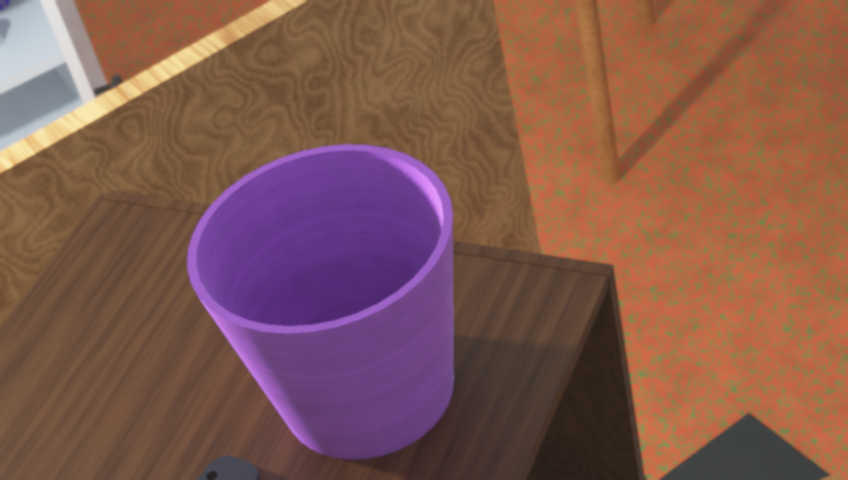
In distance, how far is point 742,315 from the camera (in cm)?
212.9

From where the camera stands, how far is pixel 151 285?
2.082 ft

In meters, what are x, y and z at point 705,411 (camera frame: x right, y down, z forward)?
(0.353, 0.215, 2.024)

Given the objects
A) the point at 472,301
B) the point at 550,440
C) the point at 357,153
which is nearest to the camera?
the point at 357,153

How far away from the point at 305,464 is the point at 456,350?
0.227 feet

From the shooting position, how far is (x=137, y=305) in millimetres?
628

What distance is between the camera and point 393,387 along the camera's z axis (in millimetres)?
522

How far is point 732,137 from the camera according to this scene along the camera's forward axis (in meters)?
2.388

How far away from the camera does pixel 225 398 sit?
583 mm

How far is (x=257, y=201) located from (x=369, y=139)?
629 mm

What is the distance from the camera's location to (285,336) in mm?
491

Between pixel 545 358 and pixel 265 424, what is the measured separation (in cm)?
10.2

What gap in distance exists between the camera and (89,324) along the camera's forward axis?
62.5 centimetres

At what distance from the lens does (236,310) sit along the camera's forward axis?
54.5 centimetres

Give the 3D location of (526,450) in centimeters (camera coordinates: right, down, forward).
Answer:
(3.4, 7.0, 54.0)

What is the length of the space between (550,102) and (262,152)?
144.7cm

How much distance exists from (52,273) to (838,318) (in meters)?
1.601

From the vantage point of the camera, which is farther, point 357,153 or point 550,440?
point 550,440

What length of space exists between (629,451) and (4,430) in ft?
0.816

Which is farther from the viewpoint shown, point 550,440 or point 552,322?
point 550,440

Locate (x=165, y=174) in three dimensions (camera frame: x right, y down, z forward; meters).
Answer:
(-0.173, -0.044, 1.082)

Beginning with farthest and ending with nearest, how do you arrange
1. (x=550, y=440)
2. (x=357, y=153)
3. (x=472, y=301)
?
1. (x=550, y=440)
2. (x=472, y=301)
3. (x=357, y=153)
